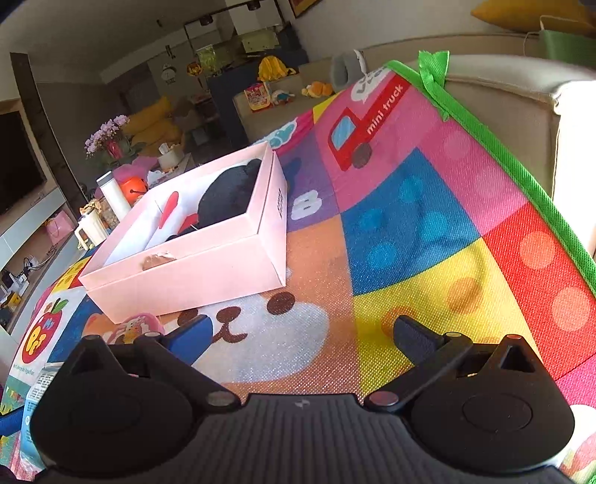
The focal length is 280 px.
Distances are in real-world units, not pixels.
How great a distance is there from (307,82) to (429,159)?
2.296 metres

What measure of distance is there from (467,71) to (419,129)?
6.9 cm

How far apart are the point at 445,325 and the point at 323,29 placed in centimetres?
242.9

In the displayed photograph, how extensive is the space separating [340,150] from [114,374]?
29.3 cm

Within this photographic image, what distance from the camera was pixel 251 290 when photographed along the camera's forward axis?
0.213 metres

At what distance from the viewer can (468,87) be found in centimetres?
15.6

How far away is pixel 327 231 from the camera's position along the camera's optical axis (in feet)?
0.826

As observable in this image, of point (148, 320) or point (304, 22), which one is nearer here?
point (148, 320)

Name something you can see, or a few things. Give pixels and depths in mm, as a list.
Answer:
- sofa [503,100]: 132 mm

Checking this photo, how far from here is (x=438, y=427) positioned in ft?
0.143

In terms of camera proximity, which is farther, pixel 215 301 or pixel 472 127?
pixel 215 301

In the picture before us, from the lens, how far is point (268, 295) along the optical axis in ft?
0.699

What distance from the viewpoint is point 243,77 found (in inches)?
84.96

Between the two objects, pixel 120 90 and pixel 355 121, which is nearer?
pixel 355 121

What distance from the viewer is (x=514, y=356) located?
67mm

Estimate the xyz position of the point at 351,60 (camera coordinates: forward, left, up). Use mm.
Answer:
(1200, -254, 1006)

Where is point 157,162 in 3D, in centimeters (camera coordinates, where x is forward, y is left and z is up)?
(145.4, 87.7, 53.5)

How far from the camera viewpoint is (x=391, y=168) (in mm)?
229
